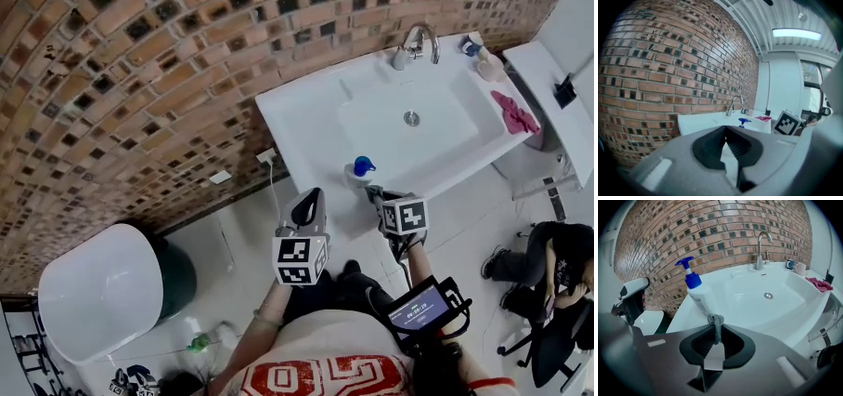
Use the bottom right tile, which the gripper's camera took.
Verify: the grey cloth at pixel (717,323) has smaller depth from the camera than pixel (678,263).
No.
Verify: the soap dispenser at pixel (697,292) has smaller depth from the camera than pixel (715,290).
Yes.
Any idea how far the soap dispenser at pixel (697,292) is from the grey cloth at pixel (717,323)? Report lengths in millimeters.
69 millimeters.
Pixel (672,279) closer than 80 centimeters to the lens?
Yes.
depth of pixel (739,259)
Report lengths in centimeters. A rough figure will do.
38 centimeters.
